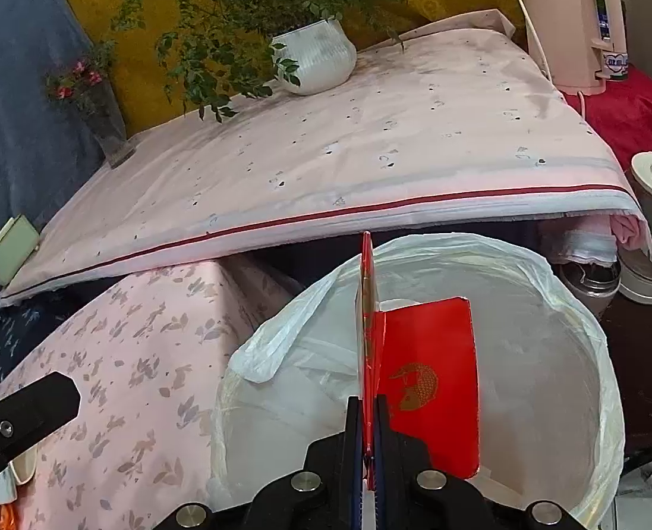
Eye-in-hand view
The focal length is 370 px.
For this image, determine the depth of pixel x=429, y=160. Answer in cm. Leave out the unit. 32.9
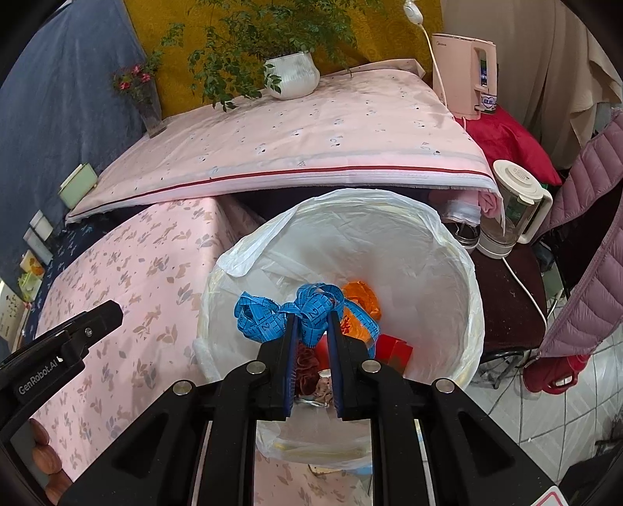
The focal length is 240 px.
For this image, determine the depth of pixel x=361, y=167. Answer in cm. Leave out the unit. 28.1
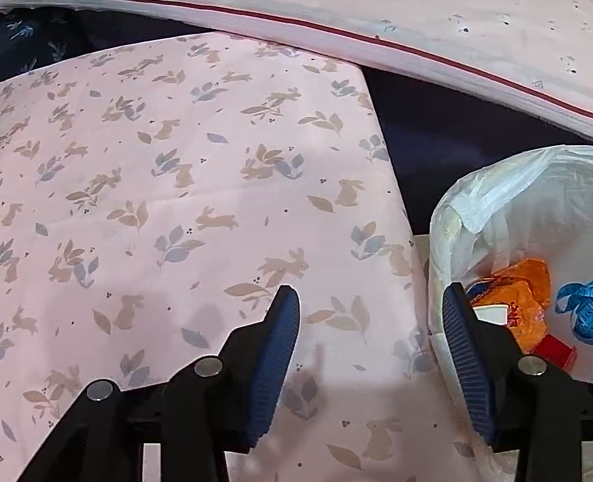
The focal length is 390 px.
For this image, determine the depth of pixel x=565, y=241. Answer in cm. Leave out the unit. 31.6
